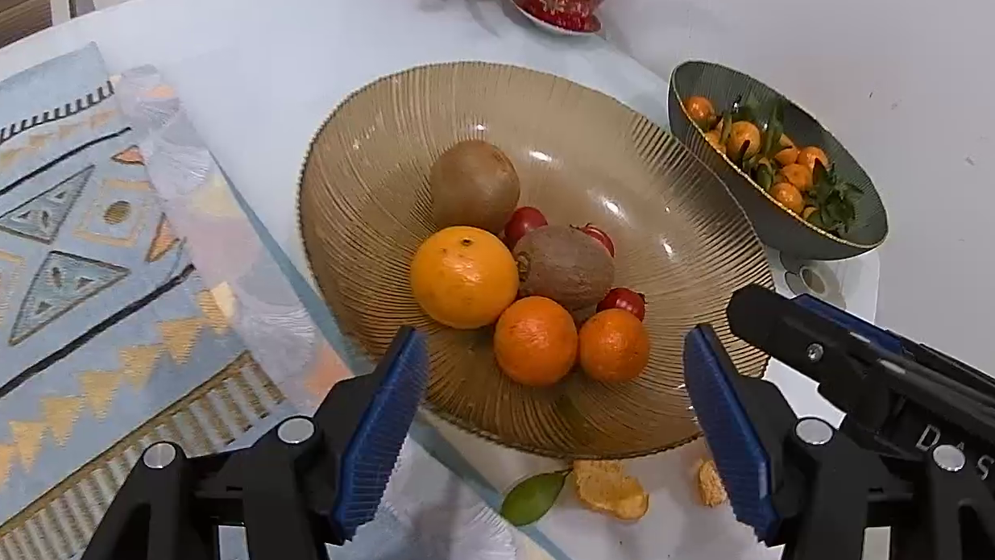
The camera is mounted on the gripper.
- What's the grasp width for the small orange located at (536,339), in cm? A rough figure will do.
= 4
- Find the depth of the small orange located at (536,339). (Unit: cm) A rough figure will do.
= 24
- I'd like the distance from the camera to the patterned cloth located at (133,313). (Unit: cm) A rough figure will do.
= 18
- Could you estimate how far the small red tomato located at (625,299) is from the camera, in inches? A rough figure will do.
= 11
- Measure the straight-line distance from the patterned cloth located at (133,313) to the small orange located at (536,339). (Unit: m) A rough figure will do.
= 0.21
